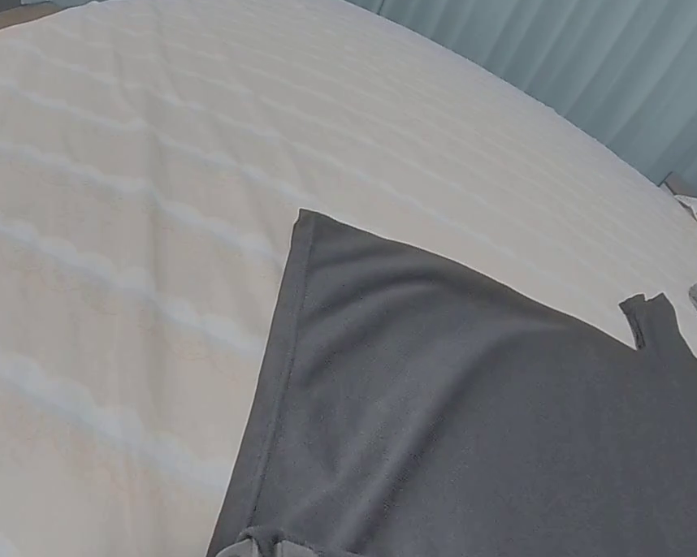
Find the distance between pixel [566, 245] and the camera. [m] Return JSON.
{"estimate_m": 0.520}

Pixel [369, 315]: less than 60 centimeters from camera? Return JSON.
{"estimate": true}

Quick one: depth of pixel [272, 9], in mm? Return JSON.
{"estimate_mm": 791}

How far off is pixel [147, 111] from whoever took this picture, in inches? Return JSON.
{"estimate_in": 13.6}

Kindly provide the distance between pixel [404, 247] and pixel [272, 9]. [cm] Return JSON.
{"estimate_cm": 72.6}

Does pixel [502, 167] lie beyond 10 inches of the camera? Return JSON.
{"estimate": true}

